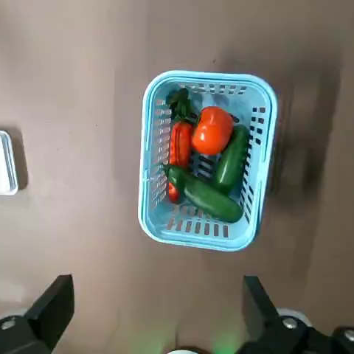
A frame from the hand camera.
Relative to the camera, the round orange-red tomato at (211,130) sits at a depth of 50.0 cm.
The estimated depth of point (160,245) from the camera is 65.5 cm.
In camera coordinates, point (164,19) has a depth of 54.3 cm.
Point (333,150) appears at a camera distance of 55.4 cm.
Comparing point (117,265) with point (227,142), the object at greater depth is point (117,265).
